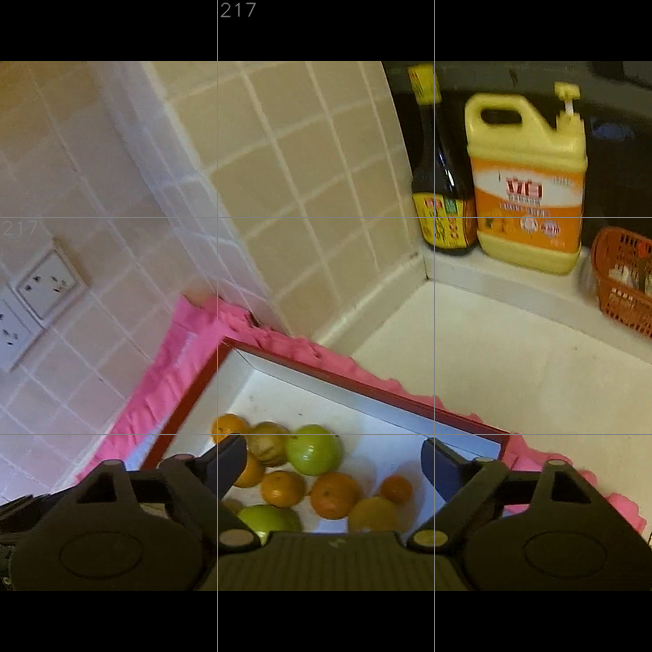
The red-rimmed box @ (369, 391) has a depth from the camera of 26.4cm.
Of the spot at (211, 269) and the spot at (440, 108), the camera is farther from the spot at (211, 269).
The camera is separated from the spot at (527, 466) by 22.3cm.
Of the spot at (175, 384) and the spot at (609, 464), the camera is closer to the spot at (609, 464).
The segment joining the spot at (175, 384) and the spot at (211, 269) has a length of 17.2cm.
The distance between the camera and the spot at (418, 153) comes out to 39.9cm.
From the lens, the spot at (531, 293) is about 37.0cm away.
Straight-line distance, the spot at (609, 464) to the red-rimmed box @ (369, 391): 26.3cm.
